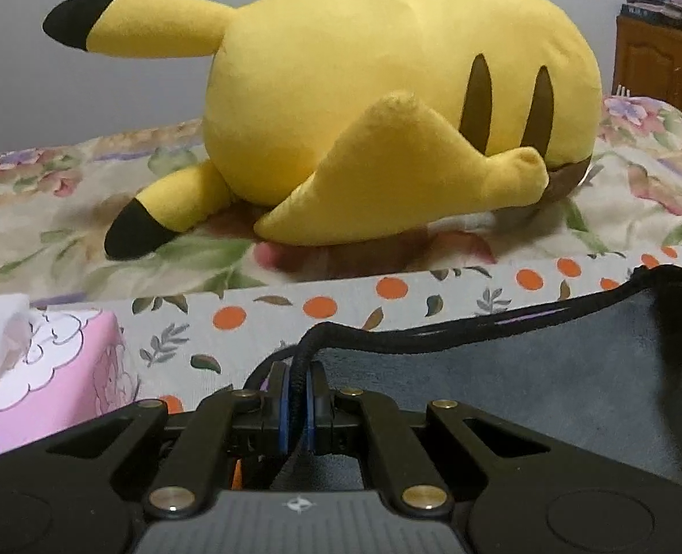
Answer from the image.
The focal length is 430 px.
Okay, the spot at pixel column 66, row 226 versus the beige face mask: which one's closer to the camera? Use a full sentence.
I can't answer that: there isn't a beige face mask in the photo.
What's the depth of the spot at pixel column 617, row 115 in this frame? Use a full sentence.
From the lens, the spot at pixel column 617, row 115 is about 0.642 m away.
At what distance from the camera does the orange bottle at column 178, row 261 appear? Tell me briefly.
There isn't an orange bottle in this view.
Distance of the floral bedspread at column 27, row 220 from the lens? Use a full sentence.
Relative to the camera, the floral bedspread at column 27, row 220 sits at a depth of 0.395 m.
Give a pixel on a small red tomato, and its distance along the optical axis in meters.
This image doesn't seem to have a small red tomato in it.
How far away does the spot at pixel column 466, row 449 sit from the point where this was shot? Use a full sentence.
The spot at pixel column 466, row 449 sits 0.075 m from the camera.
